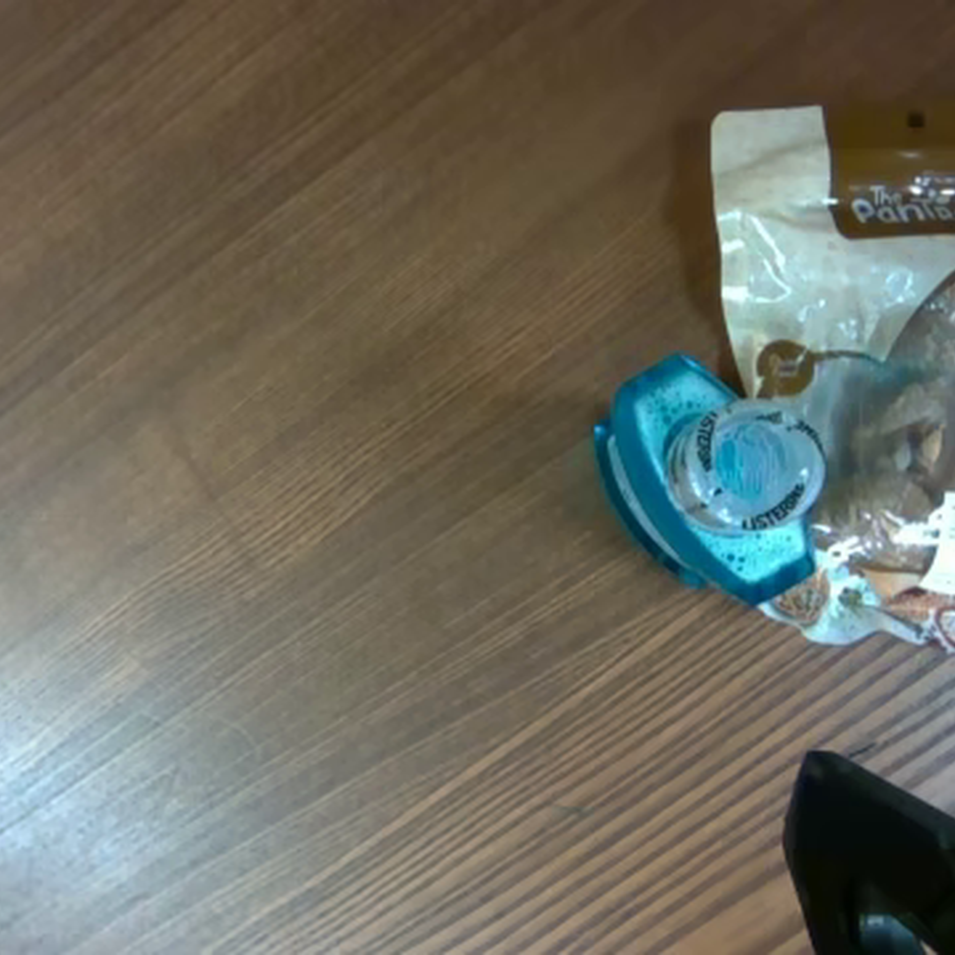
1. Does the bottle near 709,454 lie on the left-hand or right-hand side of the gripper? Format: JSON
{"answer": "right"}
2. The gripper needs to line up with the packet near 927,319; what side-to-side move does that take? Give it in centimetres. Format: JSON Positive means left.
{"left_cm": -21.2}
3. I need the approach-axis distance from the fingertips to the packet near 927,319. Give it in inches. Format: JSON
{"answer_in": 10.0}
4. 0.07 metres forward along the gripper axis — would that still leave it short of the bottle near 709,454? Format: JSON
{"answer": true}
